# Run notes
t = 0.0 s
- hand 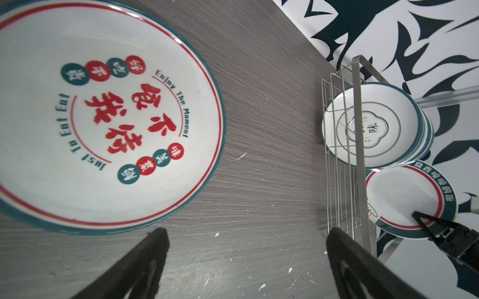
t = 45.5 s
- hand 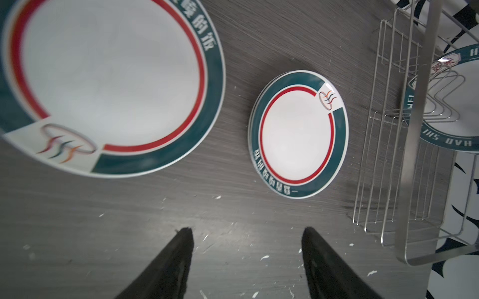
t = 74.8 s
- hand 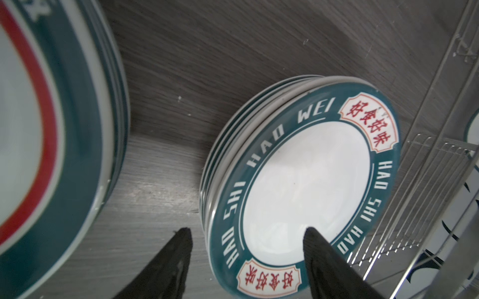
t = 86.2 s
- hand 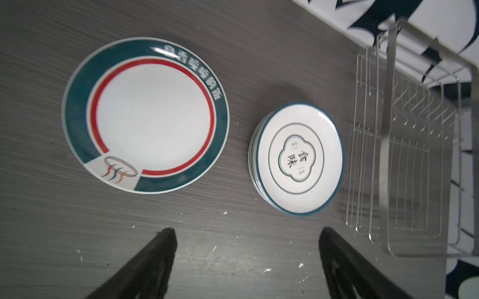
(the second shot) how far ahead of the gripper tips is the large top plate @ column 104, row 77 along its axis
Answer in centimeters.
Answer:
11.8 cm.
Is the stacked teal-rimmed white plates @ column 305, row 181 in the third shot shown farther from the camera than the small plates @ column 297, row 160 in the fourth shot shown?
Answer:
No.
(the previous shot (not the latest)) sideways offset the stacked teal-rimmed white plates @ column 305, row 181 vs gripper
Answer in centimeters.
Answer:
5.3 cm to the right.
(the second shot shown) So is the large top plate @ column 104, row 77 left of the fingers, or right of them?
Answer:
Left.
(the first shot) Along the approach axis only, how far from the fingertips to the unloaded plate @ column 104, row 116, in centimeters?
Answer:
9.6 cm.
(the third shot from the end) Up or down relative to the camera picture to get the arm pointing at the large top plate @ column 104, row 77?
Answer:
Up.
